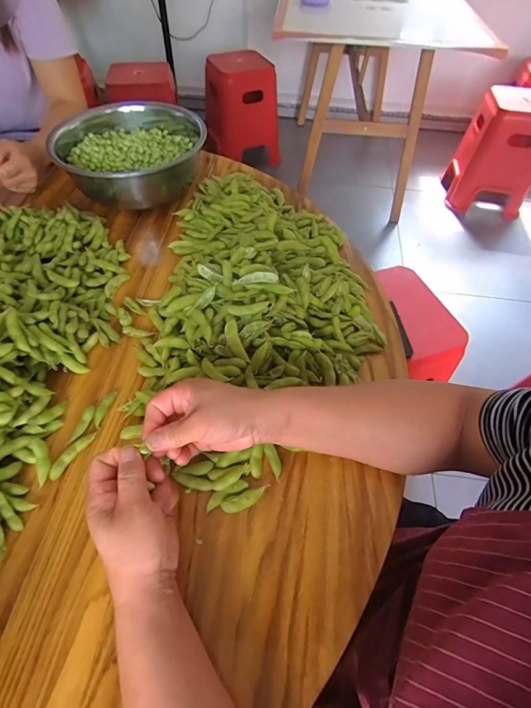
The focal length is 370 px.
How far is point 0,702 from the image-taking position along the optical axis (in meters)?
0.292

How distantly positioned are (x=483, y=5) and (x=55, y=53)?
2244 millimetres

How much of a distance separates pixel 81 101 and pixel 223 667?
3.260 ft

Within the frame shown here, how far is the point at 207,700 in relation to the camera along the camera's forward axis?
0.863ft

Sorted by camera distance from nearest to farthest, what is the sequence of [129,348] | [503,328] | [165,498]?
[165,498]
[129,348]
[503,328]

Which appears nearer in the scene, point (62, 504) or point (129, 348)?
point (62, 504)

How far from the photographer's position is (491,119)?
2.030 metres

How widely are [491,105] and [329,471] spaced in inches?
98.05

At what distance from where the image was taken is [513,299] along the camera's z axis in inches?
71.62

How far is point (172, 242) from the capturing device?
2.011 ft

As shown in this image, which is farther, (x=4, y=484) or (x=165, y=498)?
(x=4, y=484)

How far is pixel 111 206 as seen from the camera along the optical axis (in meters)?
0.653

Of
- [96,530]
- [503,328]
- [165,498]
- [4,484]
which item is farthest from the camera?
[503,328]

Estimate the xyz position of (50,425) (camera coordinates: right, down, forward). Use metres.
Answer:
(-0.240, 0.080, 0.416)

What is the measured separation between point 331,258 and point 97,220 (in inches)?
15.52

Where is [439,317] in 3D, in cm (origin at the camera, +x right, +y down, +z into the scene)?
(42.8, -9.0, 91.6)

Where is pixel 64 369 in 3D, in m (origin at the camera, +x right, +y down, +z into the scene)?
(-0.249, 0.019, 0.460)

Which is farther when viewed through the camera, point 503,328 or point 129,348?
point 503,328

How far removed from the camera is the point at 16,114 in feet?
2.670

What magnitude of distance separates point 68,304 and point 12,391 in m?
0.146

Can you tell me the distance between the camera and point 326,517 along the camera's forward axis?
0.379 meters

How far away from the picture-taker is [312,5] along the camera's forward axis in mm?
1503

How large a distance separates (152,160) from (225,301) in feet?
1.159
